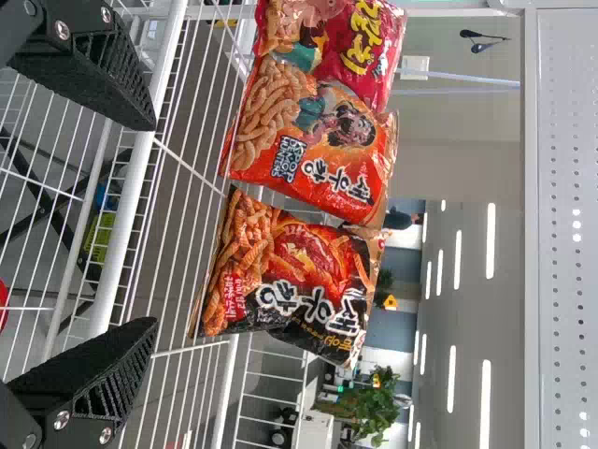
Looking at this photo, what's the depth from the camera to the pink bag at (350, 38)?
Close to 45.4 cm.
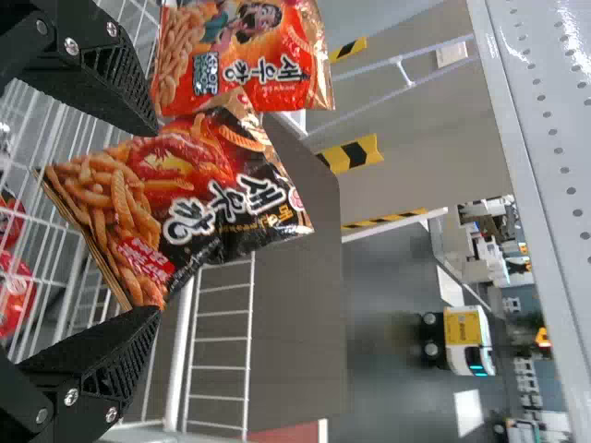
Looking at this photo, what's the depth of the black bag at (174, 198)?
Close to 32.2 cm.
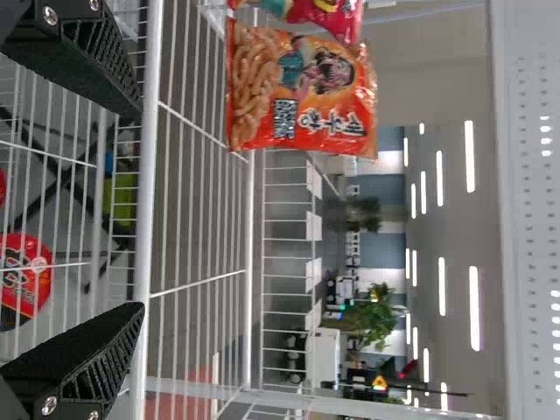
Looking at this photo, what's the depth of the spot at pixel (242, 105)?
Close to 44.2 cm.
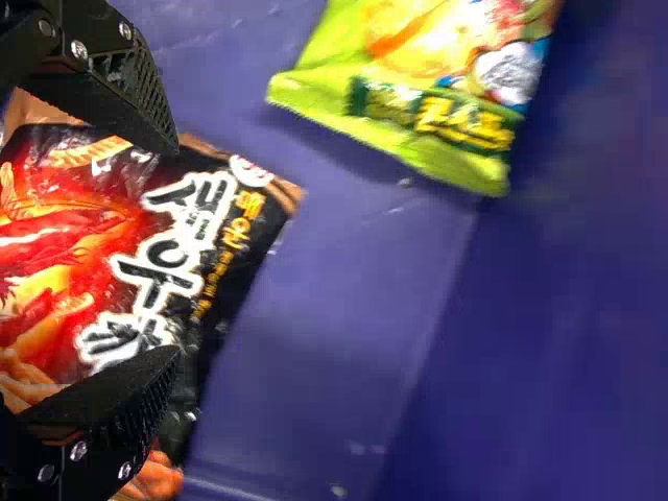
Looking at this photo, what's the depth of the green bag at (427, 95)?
Close to 25.3 cm.
